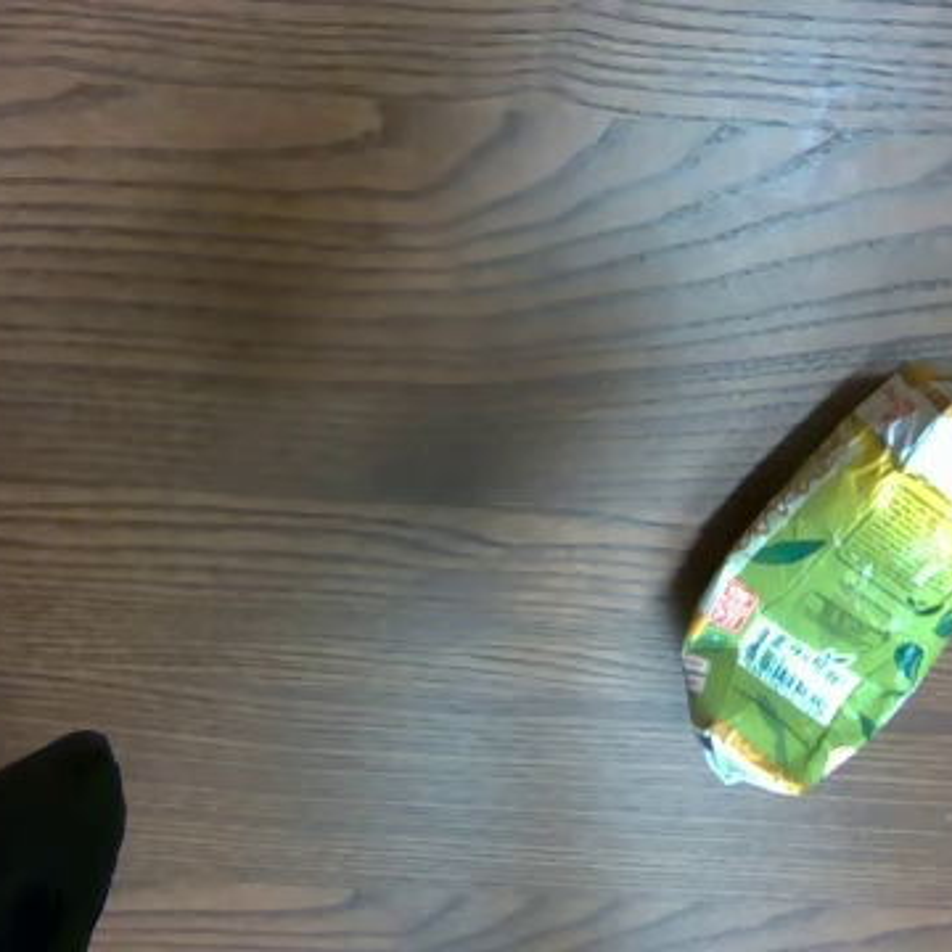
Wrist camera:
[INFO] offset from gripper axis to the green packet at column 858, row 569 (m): right by 0.085 / down by 0.059
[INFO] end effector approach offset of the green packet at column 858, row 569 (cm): 13.8
